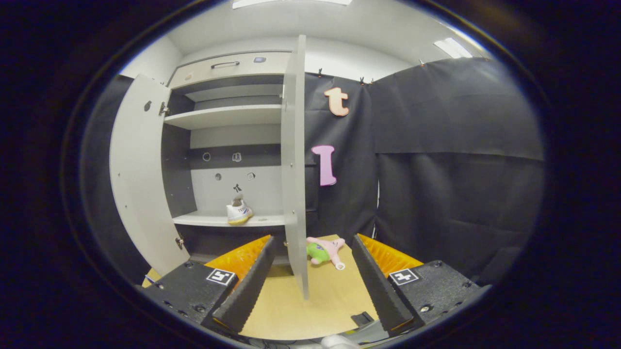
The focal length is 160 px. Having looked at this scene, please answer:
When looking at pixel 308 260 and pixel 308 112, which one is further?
pixel 308 112

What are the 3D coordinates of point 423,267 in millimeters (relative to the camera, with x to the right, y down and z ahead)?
(70, 63, 61)

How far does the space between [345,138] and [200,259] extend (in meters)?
1.237

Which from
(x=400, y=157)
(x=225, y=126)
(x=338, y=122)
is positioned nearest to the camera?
(x=225, y=126)

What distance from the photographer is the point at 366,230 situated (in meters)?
1.285

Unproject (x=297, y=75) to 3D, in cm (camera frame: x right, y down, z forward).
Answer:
(-2.5, -21.0, 22.3)

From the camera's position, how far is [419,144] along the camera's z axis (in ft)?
2.519

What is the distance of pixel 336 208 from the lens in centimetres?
118.6

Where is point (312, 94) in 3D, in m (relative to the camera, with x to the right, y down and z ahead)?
(0.015, -0.725, 1.030)

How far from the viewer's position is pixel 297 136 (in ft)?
0.794

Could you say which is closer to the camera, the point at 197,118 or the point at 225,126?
the point at 197,118

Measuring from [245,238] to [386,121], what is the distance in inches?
50.38

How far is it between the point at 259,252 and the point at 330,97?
1.238 metres

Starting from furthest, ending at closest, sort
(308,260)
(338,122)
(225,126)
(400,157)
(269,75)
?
(338,122), (400,157), (308,260), (225,126), (269,75)

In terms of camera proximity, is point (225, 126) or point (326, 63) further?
point (326, 63)

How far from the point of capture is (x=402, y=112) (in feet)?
2.751

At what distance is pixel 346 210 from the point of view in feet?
3.961

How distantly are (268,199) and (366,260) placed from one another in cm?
74.9

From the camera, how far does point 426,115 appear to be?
66.8 centimetres

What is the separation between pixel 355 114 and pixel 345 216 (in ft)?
3.101

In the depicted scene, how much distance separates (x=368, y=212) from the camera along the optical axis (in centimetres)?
125.3

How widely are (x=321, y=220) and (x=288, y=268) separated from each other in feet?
1.923

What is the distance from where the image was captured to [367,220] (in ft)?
4.151
